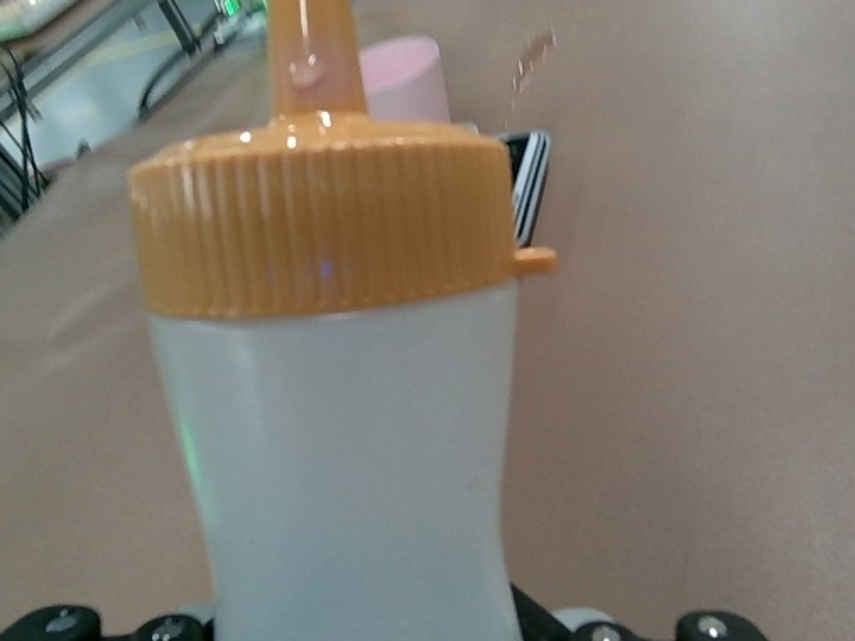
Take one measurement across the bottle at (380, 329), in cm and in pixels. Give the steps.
Physical size ≈ 6.0 cm
Edge pixels: (158, 361), (515, 310)
Size in the image = √((515 - 158)² + (361 - 310)²) = 361 px
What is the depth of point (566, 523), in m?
0.308
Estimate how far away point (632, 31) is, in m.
0.630
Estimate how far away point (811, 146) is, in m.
0.437
